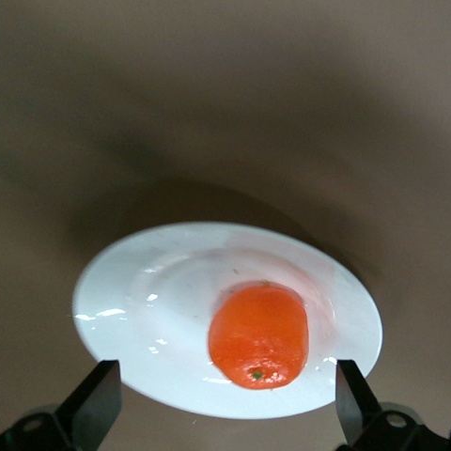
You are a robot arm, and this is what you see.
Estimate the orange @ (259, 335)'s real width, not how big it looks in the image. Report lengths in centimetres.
7.0 cm.

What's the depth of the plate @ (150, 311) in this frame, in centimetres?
29.5 cm.

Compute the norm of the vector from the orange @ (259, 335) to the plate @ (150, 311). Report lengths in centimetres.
10.5 cm.

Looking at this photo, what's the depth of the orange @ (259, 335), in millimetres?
236 mm.

